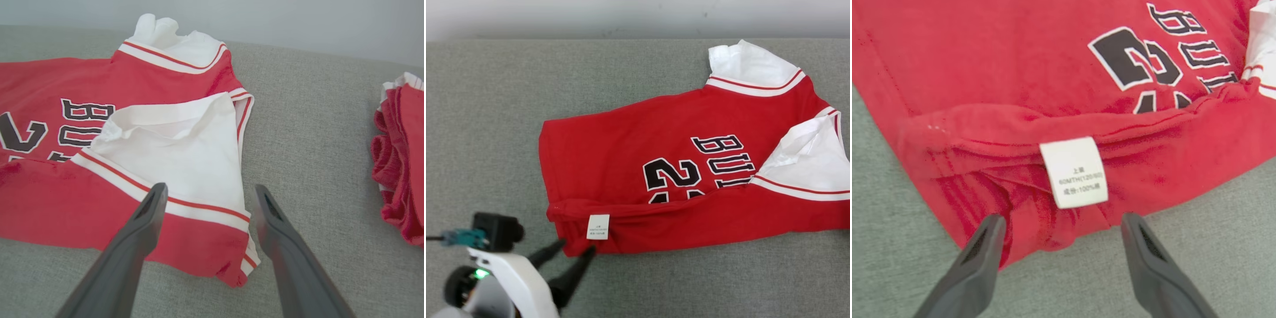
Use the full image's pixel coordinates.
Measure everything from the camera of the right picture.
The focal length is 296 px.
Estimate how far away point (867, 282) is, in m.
0.119
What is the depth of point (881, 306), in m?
0.119
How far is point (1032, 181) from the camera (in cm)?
13.4
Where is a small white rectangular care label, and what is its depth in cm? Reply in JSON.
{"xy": [1073, 172], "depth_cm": 12.6}
